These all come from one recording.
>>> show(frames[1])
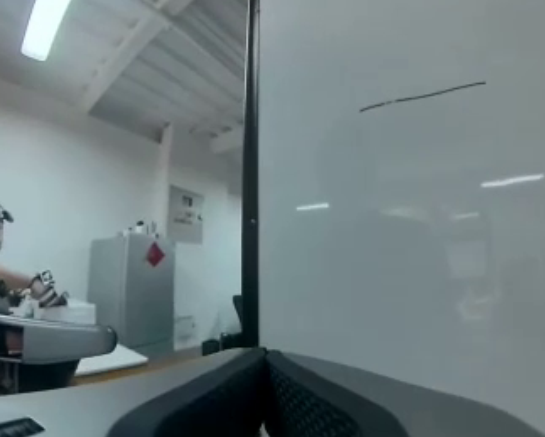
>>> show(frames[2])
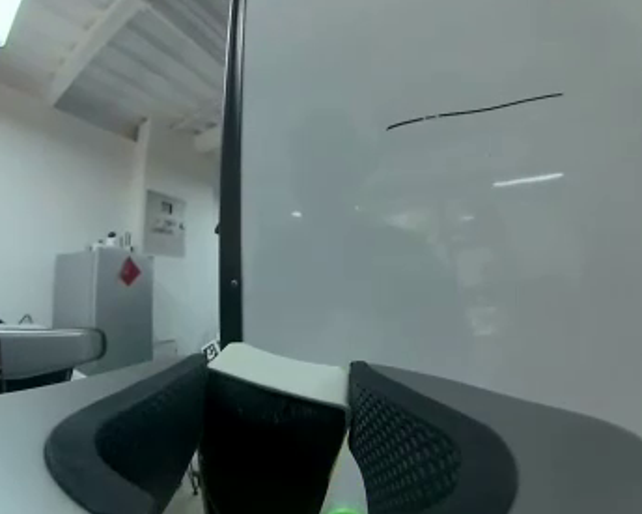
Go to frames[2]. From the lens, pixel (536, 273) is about 0.15 m away.
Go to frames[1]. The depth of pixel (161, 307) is 2.18 m.
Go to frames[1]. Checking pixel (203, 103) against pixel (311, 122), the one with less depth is pixel (311, 122).
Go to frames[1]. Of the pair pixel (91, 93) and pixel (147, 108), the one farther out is pixel (147, 108).
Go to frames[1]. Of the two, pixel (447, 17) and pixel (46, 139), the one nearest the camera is pixel (447, 17).
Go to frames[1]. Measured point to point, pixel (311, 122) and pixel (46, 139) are 2.99 m apart.
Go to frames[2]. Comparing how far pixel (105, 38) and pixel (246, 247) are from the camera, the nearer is pixel (246, 247).
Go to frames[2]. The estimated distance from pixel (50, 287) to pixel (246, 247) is 2.73 m.
